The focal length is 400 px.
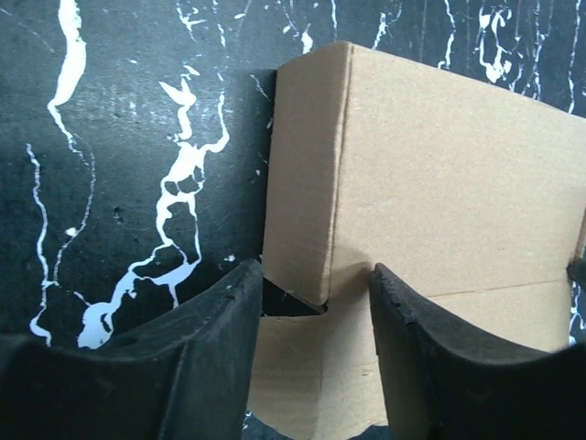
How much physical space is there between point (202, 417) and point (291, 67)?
0.425 ft

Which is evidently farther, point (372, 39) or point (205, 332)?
point (372, 39)

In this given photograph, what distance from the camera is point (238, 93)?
0.168 meters

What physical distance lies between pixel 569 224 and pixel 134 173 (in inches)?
8.69

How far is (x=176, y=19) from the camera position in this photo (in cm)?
15.3

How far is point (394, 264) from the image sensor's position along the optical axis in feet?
0.498

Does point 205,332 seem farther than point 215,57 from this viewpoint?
No

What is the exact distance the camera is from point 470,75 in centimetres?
22.8

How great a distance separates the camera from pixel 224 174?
0.556ft

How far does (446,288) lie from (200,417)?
12.4 cm

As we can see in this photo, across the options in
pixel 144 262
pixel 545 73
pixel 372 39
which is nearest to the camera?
pixel 144 262

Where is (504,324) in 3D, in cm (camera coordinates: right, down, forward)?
(10.7, 5.2, 19.2)

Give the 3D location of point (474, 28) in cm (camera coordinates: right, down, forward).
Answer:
(10.7, -11.2, 22.5)

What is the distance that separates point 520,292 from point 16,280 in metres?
0.219

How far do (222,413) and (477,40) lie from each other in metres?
0.238

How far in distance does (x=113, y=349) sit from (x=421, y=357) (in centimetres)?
5.7

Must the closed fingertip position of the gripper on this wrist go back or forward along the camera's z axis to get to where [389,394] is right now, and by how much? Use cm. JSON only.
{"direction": "back", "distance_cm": 4.3}

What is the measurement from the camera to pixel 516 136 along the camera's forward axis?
6.85 inches

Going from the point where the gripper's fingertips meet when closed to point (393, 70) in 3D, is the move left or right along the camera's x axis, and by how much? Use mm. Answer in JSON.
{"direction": "right", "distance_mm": 28}

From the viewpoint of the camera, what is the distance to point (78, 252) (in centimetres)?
14.9

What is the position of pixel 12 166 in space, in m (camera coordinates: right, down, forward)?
(-0.093, -0.018, 0.137)

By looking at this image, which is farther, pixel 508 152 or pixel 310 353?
pixel 508 152

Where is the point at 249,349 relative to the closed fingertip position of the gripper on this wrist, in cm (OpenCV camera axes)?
(-2.2, 2.2, -2.2)

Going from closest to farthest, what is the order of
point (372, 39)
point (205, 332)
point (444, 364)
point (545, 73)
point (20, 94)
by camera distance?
point (444, 364) < point (205, 332) < point (20, 94) < point (372, 39) < point (545, 73)

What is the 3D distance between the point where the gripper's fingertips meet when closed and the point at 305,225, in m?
0.018

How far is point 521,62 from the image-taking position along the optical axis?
0.248 meters

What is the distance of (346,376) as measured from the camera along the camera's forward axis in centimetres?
14.8
